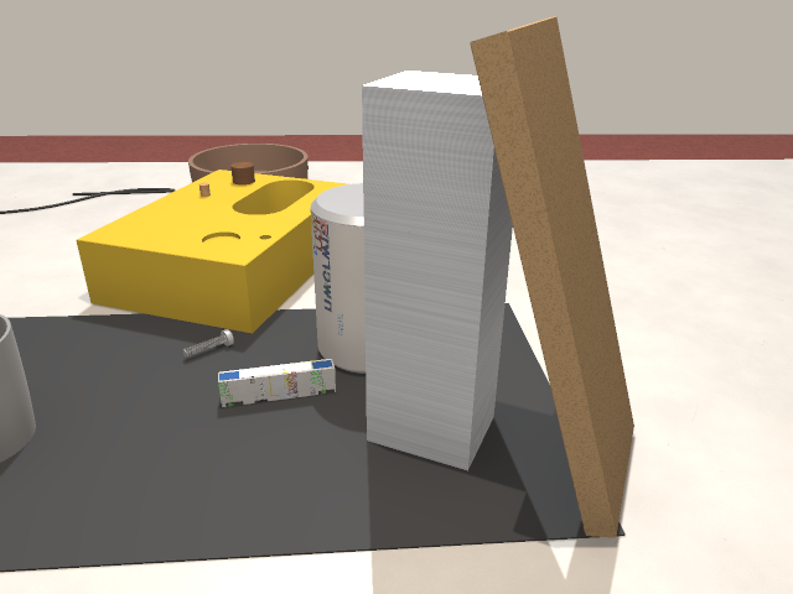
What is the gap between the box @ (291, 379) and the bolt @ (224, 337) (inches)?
2

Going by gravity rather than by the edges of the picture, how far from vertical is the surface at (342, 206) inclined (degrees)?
90

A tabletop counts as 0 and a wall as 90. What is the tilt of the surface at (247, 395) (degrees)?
90

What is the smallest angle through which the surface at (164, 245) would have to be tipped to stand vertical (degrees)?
89

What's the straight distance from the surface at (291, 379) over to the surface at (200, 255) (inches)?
5

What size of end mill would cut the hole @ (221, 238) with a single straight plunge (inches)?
1

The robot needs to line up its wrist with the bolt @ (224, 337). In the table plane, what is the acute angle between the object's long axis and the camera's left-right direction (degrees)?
41

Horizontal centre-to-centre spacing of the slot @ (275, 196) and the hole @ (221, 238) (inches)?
4

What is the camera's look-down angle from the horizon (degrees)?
27

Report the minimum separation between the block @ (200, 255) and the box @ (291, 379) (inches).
3

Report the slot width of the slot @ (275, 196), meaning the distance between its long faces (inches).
2

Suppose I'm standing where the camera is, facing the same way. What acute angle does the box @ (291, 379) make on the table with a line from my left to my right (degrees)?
14

